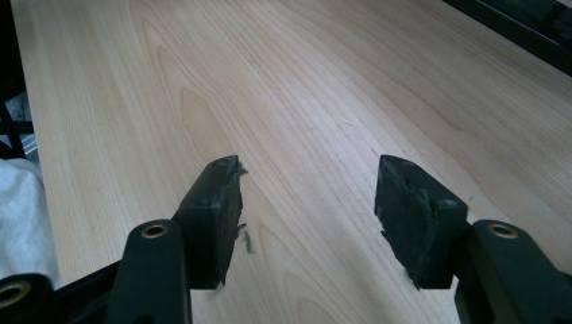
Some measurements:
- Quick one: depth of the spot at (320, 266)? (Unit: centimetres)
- 15.6 cm
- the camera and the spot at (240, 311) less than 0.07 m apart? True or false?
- False
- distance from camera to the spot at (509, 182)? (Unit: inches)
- 6.0 in
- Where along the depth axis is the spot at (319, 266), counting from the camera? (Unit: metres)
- 0.156 m
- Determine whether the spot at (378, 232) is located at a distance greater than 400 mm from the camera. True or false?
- False
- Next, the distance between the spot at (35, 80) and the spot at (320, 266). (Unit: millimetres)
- 310 mm
